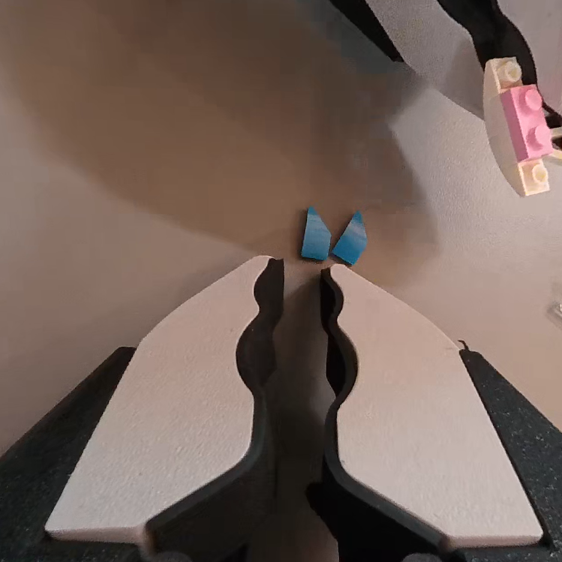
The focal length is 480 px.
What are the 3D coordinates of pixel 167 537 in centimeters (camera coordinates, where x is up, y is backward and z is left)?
(-3.4, -6.2, 1.5)

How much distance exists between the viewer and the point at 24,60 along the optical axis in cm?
15.2

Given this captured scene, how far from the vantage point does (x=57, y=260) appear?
0.466ft

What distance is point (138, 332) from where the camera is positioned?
14.0cm

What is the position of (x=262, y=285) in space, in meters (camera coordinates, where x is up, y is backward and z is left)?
(-0.002, -0.115, 0.004)

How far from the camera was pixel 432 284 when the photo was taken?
0.15 metres

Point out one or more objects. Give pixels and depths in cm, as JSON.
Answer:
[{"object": "pink-and-white brick assembly", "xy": [519, 128], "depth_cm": 10.8}]

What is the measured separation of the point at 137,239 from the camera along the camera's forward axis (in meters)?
0.14

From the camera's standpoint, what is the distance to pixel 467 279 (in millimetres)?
153

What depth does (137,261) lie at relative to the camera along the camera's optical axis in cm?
14.4

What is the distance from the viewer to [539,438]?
73 mm
